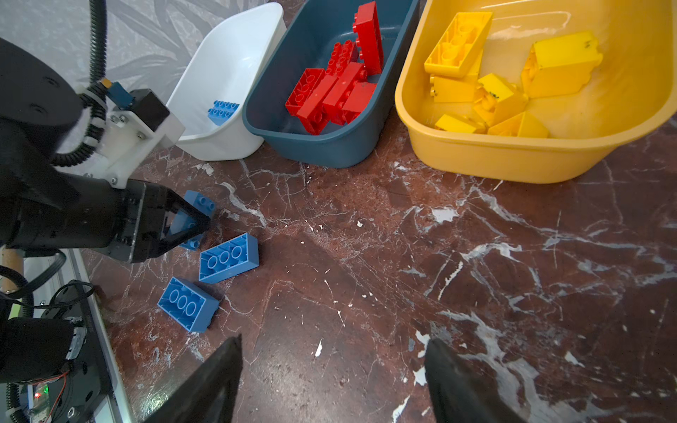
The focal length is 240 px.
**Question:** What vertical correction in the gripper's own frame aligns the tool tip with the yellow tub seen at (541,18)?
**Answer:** For the arm to point straight at the yellow tub seen at (541,18), its up/down shift in gripper coordinates is 14.7 cm up.

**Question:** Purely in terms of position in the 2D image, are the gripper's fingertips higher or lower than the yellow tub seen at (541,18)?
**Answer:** In the 2D image, the gripper's fingertips appear lower than the yellow tub seen at (541,18).

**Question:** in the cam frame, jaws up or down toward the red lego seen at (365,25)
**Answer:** Shift up, then it points at the red lego seen at (365,25).

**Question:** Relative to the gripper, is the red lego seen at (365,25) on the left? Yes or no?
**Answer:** no

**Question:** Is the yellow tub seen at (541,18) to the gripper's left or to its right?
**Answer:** Right!

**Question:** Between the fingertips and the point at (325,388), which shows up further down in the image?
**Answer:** The point at (325,388) is further down in the image.

